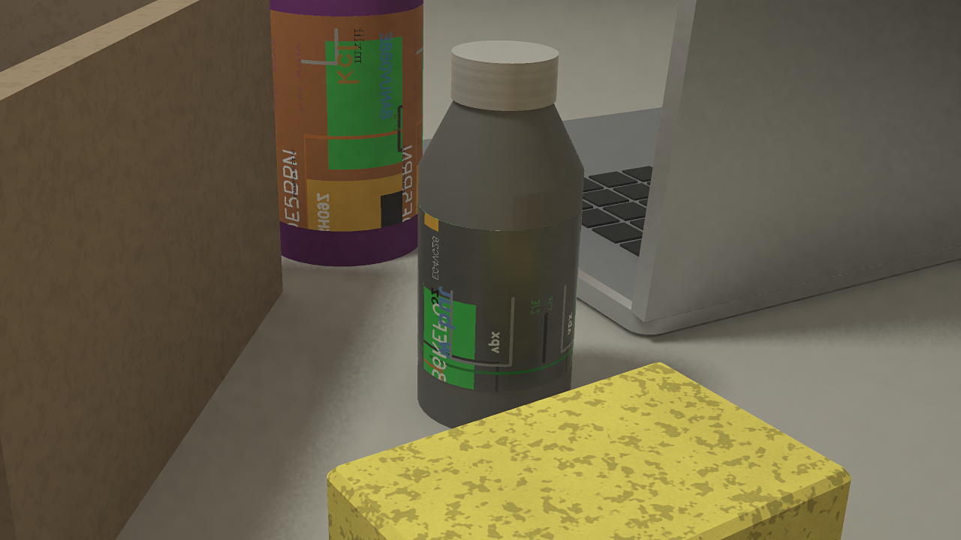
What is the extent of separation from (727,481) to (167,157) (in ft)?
0.549

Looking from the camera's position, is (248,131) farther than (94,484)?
Yes

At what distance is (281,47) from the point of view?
0.431 meters

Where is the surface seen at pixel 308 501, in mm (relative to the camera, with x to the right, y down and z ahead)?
(-46, 62, 309)

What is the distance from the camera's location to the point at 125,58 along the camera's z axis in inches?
10.97

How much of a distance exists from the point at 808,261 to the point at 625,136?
18.6cm

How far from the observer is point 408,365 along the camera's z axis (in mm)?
383

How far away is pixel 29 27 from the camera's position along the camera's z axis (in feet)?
1.297

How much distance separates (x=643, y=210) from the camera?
0.490 metres

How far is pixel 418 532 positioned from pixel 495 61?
13.2cm

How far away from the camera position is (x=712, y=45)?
0.357m

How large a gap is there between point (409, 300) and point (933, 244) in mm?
212

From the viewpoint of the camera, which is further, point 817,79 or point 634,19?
point 634,19

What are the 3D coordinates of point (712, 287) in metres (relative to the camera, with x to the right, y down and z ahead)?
(0.082, 0.006, 0.408)

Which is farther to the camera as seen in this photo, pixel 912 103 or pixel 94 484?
pixel 912 103

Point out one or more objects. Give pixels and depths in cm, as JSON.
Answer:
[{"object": "laptop", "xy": [775, 161], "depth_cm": 39.5}]

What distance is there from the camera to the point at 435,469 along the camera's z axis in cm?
26.1

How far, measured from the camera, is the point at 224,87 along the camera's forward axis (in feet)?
1.156
